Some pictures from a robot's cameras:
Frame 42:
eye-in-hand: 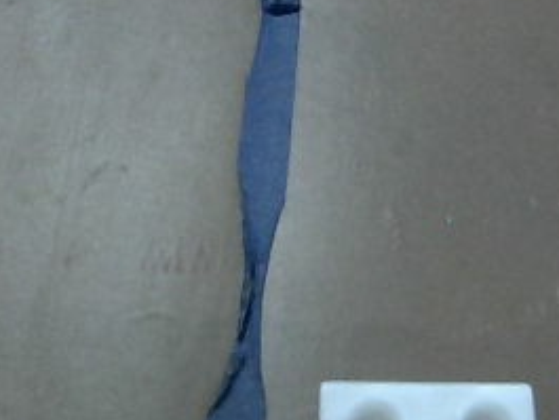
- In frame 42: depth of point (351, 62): 19.9 cm
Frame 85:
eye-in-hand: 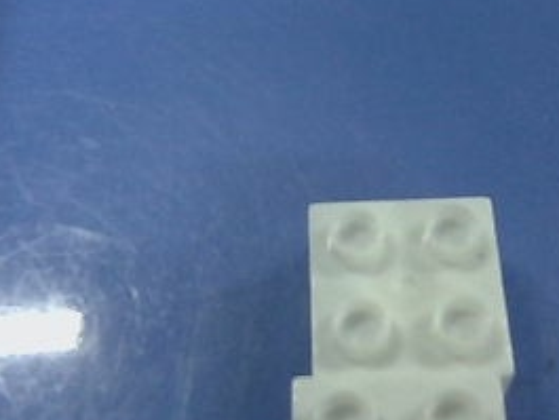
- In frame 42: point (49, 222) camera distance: 18.8 cm
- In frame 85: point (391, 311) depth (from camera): 16.0 cm
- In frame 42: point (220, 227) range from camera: 18.4 cm
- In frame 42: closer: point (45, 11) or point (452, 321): Point (452, 321)
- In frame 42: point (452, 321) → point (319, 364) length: 2.4 cm
